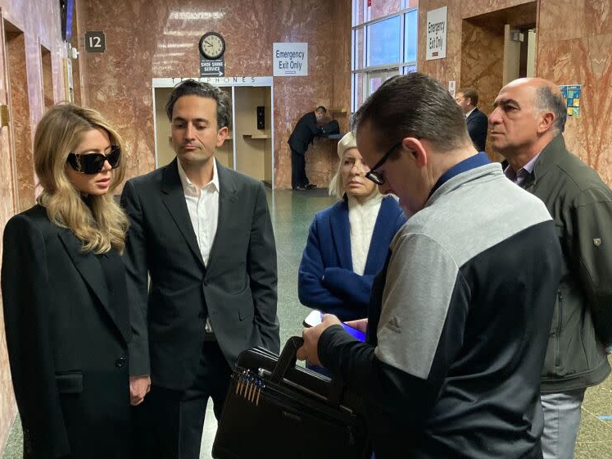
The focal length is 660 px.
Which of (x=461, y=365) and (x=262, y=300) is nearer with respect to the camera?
(x=461, y=365)

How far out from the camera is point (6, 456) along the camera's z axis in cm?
313

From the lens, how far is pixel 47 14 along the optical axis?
726 centimetres

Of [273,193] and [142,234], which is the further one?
[273,193]

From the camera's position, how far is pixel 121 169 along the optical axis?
87.1 inches

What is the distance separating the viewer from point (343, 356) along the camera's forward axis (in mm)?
1350

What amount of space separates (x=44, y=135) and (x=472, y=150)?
131 centimetres

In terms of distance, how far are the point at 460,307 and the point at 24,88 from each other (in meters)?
5.30

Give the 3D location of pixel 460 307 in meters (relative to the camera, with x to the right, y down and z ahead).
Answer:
(0.28, 0.14, 1.22)

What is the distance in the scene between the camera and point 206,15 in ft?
44.9

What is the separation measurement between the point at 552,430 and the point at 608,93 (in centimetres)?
426

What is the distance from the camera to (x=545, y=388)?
6.74 ft

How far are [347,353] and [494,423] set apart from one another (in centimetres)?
32

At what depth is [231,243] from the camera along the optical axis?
234cm

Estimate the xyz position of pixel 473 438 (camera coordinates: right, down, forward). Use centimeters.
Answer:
(33, 41, 130)

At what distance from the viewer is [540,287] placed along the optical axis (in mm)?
1310

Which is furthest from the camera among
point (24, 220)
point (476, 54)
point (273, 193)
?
point (273, 193)

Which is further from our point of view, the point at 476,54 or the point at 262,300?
the point at 476,54

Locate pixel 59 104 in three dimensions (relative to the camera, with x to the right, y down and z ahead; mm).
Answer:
(-770, -390, 2078)

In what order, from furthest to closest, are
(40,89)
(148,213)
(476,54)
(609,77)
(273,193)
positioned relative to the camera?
1. (273,193)
2. (476,54)
3. (40,89)
4. (609,77)
5. (148,213)

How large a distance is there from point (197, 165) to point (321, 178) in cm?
1218

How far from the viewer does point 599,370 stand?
209 centimetres

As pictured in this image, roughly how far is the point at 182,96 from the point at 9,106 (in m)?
2.18
